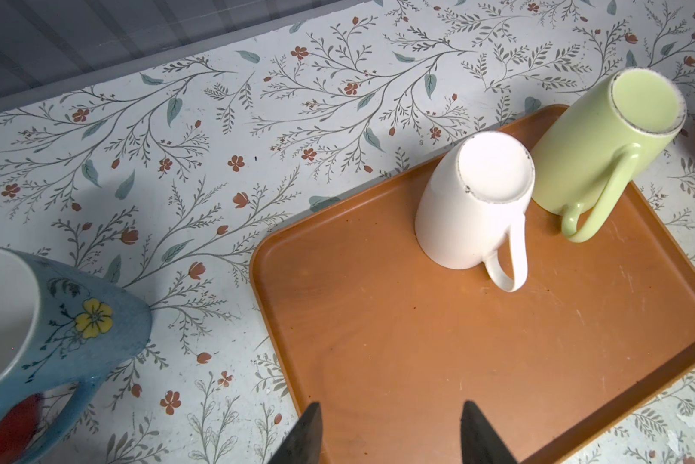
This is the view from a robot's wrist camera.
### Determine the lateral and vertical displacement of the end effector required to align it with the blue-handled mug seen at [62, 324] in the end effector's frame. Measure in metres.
0.194 m left and 0.024 m down

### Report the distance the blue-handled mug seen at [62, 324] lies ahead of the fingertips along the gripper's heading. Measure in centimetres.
7.2 cm

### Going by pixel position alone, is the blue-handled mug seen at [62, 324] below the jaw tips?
no

